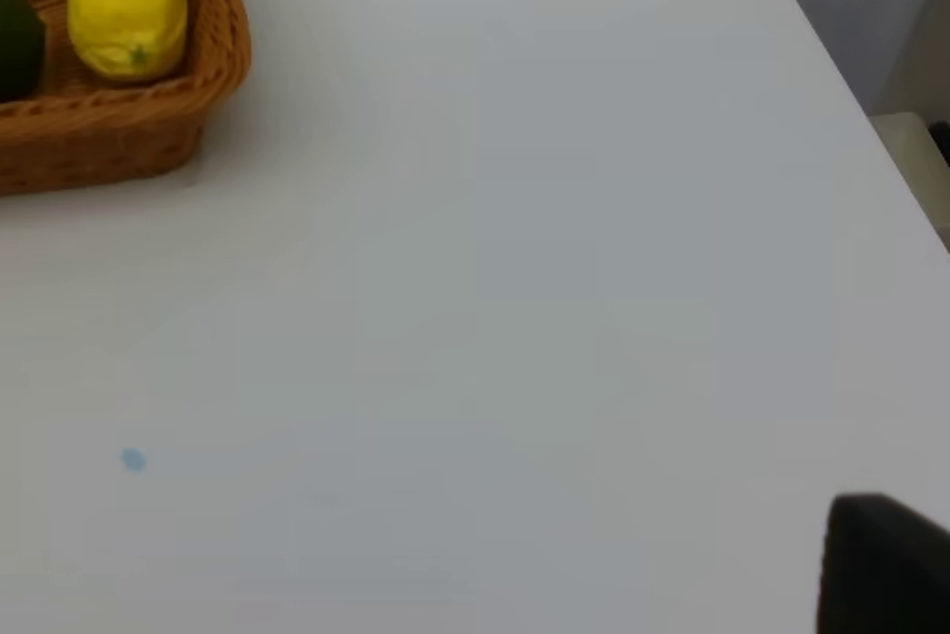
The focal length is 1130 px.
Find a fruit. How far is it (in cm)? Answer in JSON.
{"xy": [128, 6], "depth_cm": 54.0}
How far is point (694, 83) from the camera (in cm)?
59.9
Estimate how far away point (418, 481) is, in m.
0.438
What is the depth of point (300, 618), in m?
0.401
